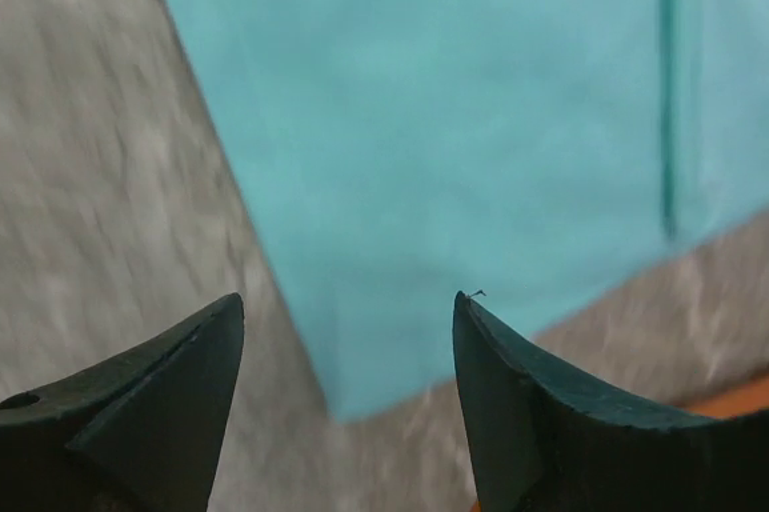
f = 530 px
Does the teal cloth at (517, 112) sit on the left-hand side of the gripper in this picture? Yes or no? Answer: No
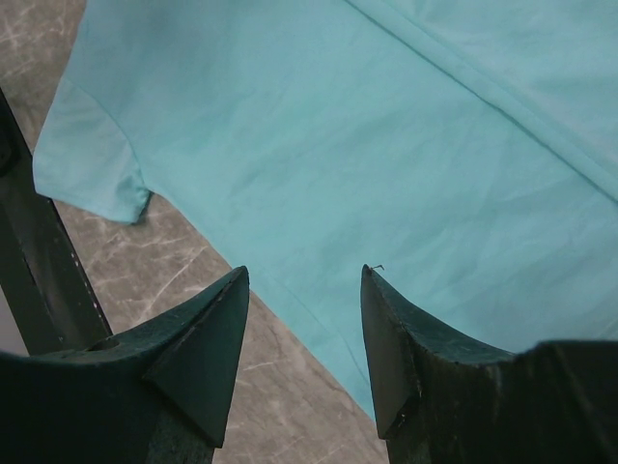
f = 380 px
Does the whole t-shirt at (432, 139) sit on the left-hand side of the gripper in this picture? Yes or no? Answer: No
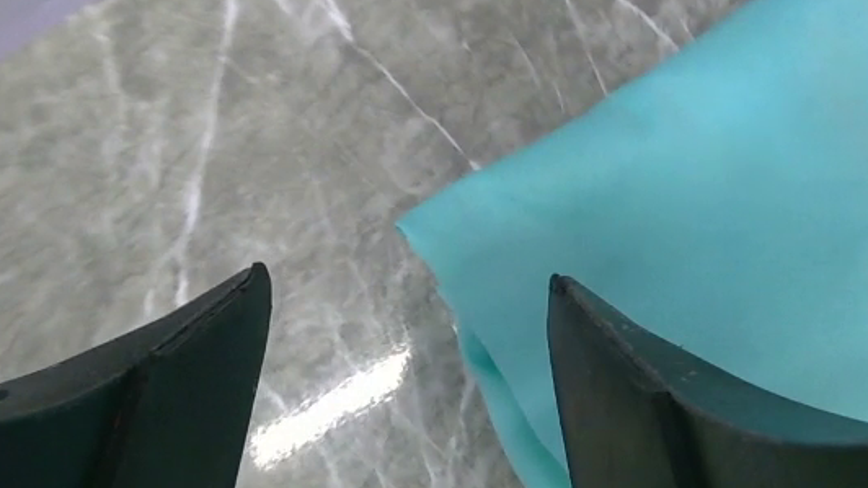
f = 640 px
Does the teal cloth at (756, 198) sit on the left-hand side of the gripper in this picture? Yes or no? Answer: No
